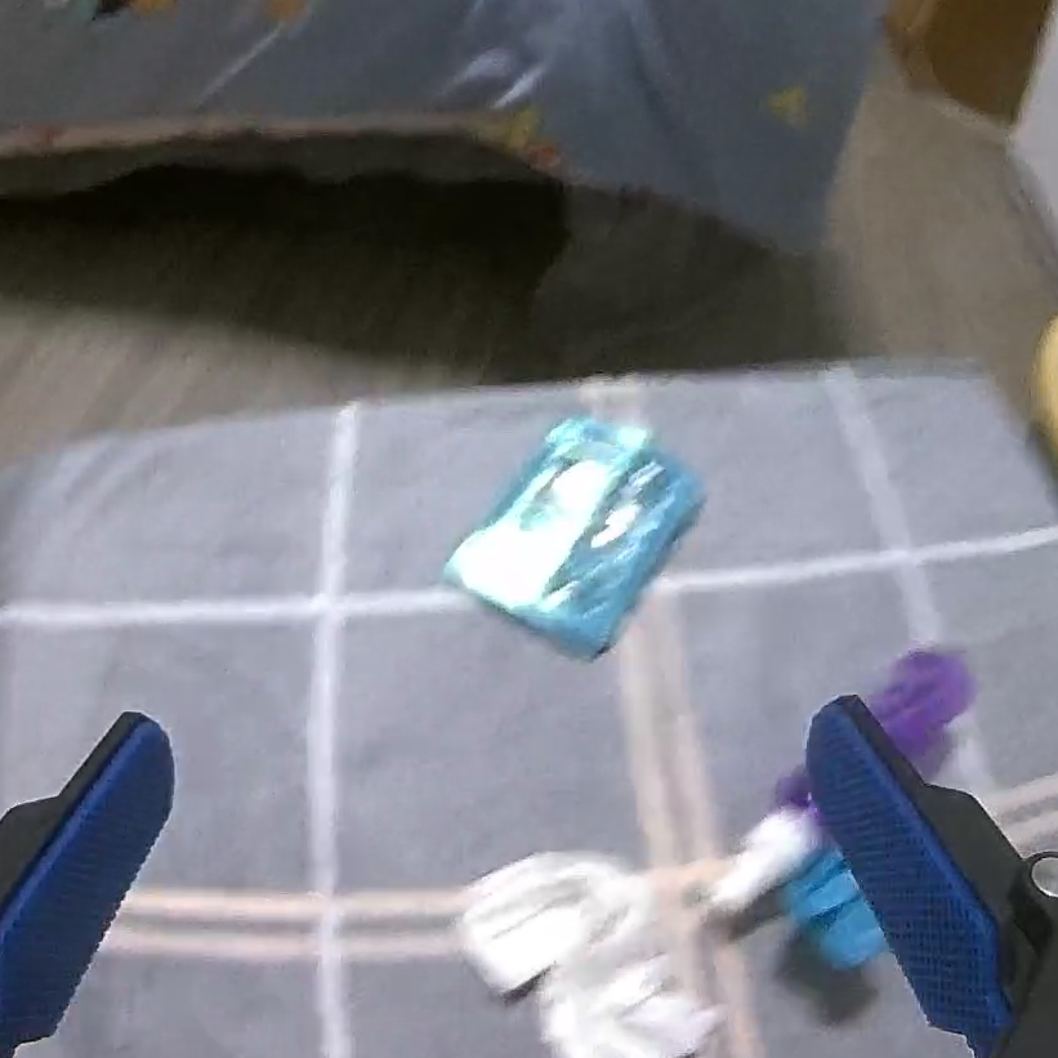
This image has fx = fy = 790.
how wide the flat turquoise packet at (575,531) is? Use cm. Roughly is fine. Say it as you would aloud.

Seven centimetres.

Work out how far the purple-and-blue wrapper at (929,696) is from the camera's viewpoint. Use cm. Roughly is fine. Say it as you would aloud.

Twenty-five centimetres.

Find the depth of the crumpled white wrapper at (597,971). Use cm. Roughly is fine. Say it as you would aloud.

Twenty-two centimetres.

